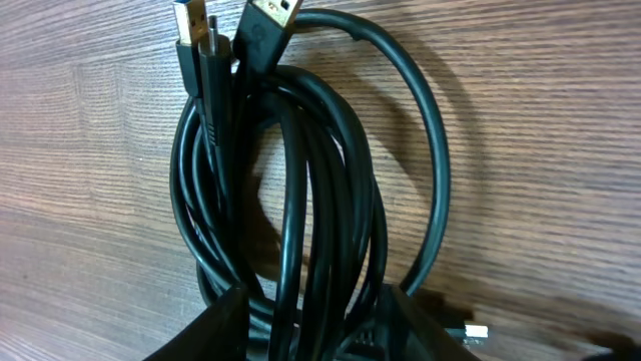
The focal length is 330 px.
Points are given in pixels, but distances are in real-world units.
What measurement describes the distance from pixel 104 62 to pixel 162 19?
4.9 cm

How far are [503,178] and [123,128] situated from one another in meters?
0.190

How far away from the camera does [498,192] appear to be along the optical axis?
0.114 metres

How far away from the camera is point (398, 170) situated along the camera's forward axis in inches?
4.99

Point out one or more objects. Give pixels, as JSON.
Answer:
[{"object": "cables", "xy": [293, 201]}]

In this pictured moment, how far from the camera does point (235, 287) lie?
0.086 m

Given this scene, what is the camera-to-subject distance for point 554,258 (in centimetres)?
11.1

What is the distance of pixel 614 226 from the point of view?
0.337 feet

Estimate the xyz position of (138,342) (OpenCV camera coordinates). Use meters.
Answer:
(-0.118, 0.107, 0.212)

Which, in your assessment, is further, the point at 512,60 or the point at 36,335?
the point at 36,335

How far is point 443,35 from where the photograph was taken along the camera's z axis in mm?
112

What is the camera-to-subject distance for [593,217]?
0.105m

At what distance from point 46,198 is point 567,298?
0.985 feet

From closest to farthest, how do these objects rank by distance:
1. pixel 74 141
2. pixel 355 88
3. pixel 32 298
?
pixel 355 88
pixel 74 141
pixel 32 298

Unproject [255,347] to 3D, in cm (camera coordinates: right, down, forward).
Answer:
(-2.4, 6.6, 12.8)

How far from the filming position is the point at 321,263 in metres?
0.092

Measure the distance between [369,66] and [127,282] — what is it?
195mm

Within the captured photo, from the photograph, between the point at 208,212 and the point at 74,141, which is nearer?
the point at 208,212
